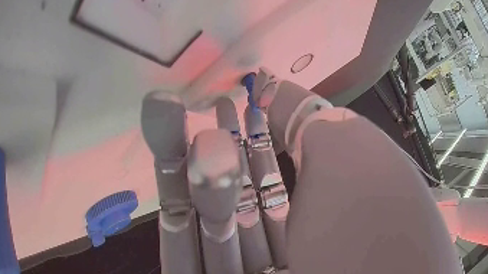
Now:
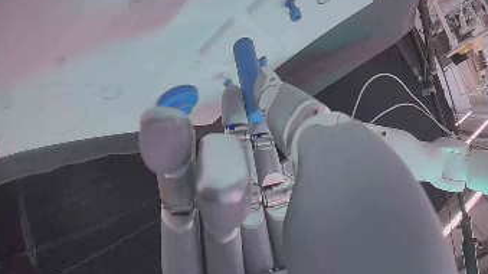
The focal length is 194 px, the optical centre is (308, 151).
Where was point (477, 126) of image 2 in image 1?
[448, 144]
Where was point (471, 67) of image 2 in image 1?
[439, 90]
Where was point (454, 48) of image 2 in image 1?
[422, 74]
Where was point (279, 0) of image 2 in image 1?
[233, 80]
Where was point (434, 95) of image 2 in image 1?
[415, 136]
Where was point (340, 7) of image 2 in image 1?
[320, 69]
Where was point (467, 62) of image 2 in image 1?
[435, 86]
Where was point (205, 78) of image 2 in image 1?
[143, 182]
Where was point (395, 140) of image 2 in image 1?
hidden
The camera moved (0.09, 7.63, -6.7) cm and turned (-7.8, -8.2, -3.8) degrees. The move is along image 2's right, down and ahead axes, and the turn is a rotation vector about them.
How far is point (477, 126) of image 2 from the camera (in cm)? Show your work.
Same point in image 1: (448, 144)
Lens distortion: too large to triangulate
Estimated depth ≈ 329.1 cm
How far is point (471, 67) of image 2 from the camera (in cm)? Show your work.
Same point in image 1: (439, 90)
Lens distortion: too large to triangulate
Estimated depth ≈ 221.9 cm
